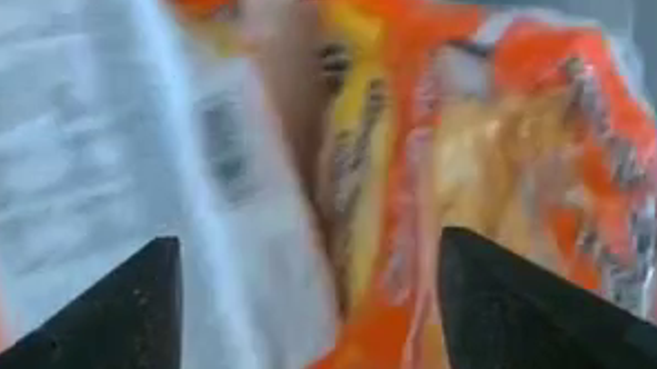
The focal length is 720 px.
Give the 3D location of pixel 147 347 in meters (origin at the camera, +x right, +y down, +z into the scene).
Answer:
(-0.020, 0.018, 0.079)

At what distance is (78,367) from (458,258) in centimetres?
5.4

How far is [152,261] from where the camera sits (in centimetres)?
9.2

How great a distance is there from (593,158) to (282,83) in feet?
0.309

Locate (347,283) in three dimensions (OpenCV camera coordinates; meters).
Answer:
(0.004, 0.028, 0.212)

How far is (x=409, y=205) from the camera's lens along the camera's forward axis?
20.3 centimetres

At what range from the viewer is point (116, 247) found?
170 millimetres

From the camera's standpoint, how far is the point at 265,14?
8.96 inches

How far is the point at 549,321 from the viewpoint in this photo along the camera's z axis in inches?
3.13

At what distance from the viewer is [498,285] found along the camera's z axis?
0.293ft

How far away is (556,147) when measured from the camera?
196 millimetres

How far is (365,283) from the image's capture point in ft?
0.689

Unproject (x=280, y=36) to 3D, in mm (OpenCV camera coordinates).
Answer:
(-16, -48, 231)

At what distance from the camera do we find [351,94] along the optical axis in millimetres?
212
